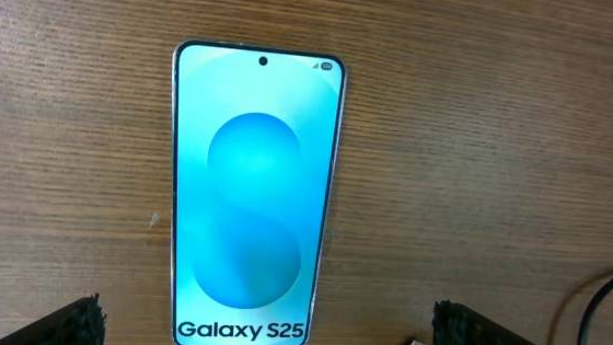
how should u move the fingers to reach the phone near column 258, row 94 (side, height, depth)
(Unit: m) Answer: Left 0.006 m, up 0.045 m and forward 0.078 m
